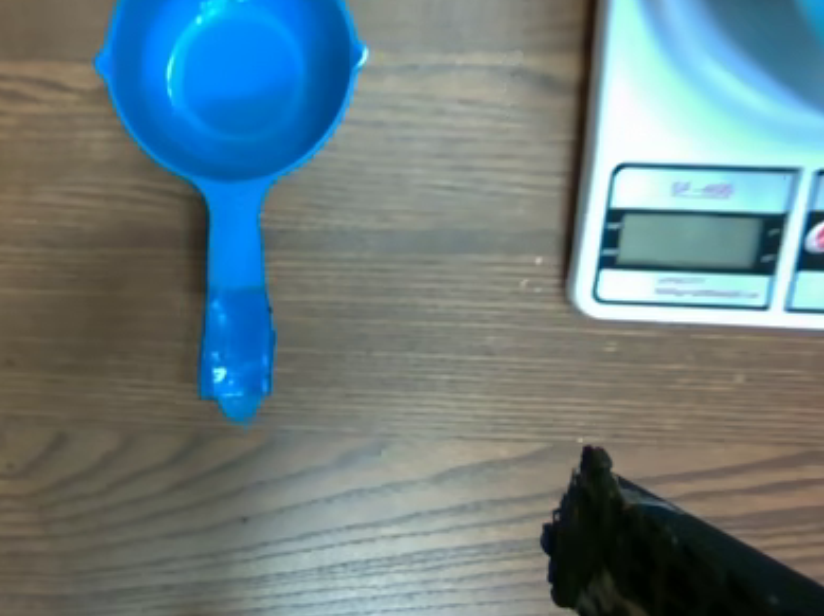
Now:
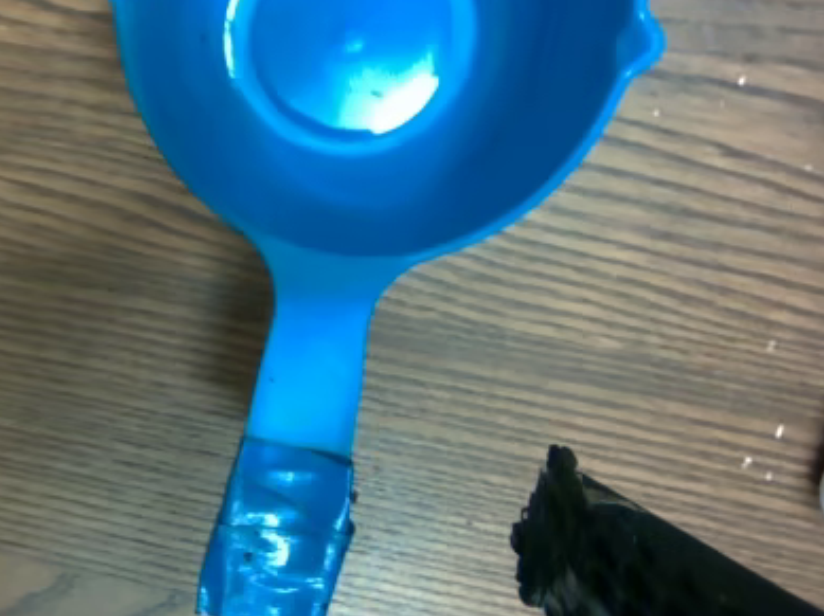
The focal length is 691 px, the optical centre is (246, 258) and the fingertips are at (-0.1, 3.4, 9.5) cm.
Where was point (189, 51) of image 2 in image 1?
[149, 98]
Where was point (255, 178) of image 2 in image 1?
[192, 158]
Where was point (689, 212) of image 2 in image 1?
[450, 140]
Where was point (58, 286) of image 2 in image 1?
[96, 249]
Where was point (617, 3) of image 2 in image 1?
[344, 36]
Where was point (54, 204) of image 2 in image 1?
[88, 201]
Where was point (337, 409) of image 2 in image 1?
[250, 263]
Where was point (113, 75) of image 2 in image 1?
[111, 121]
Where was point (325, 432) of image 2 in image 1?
[247, 277]
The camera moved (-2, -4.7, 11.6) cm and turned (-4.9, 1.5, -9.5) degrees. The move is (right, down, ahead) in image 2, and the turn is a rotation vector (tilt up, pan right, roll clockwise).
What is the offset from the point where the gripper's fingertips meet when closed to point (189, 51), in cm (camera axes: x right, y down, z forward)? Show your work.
Same point in image 1: (149, 98)
Lens distortion: small
Corrected for the turn = (149, 98) rotated by (4.9, -1.5, 9.5) degrees = (161, 18)
Shift in y = 18 - 51 = -33 px
Pixels from centre = 18 - 258 = -240 px
Depth = (focal length · move down - pixels from centre · move ahead) / shift = (691 · (-4.7) - (-240) · 11.6) / (-33) = (-3247.7 - (-2784)) / (-33) = -463.7 / (-33) = 14.1 cm
Right of the camera = (x - centre x) · depth / focal length = (189 - 246) · 14.1 / 691 = -1.2 cm
Down from the camera = (y - centre y) · depth / focal length = (51 - 258) · 14.1 / 691 = -4.2 cm
Offset = (right, down, depth) - fingertips = (-1.2, -4.2, 14.1) - (-0.1, 3.4, 9.5) = (-1.1, -7.6, 4.6) cm
Between the fingers? no
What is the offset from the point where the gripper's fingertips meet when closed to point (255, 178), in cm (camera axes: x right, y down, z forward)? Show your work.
Same point in image 1: (192, 158)
Lens distortion: small
Corrected for the turn = (192, 158) rotated by (4.9, -1.5, 9.5) degrees = (195, 87)
Shift in y = 87 - 178 = -91 px
Pixels from centre = 87 - 258 = -171 px
Depth = (focal length · move down - pixels from centre · move ahead) / shift = (691 · (-4.7) - (-171) · 11.6) / (-91) = (-3247.7 - (-1983.6)) / (-91) = -1264.1 / (-91) = 13.9 cm
Right of the camera = (x - centre x) · depth / focal length = (255 - 246) · 13.9 / 691 = 0.2 cm
Down from the camera = (y - centre y) · depth / focal length = (178 - 258) · 13.9 / 691 = -1.6 cm
Offset = (right, down, depth) - fingertips = (0.2, -1.6, 13.9) - (-0.1, 3.4, 9.5) = (0.3, -5.0, 4.4) cm
Between the fingers? no
